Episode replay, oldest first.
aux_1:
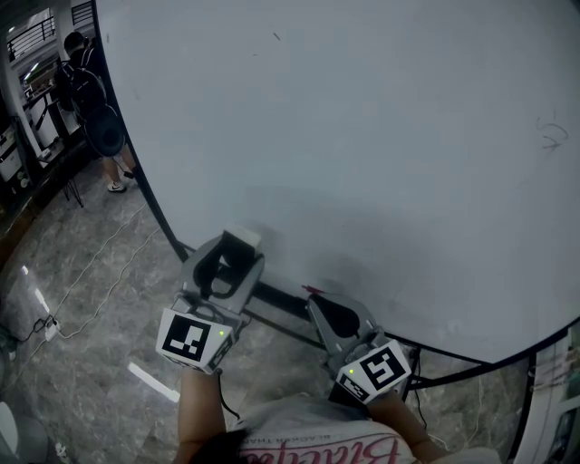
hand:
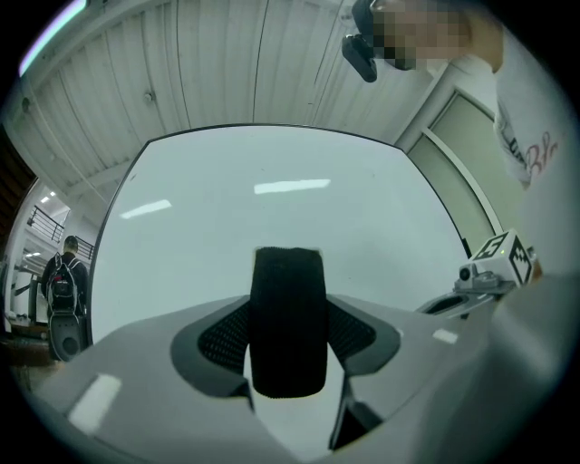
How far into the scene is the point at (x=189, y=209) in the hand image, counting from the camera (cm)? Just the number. 21.1
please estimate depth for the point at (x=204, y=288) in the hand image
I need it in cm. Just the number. 16.3
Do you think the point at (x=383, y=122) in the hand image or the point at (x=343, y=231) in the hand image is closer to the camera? point at (x=343, y=231) in the hand image
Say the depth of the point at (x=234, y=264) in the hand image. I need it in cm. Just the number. 18.6
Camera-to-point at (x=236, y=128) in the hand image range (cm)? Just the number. 34.6
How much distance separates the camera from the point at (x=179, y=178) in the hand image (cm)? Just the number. 23.7
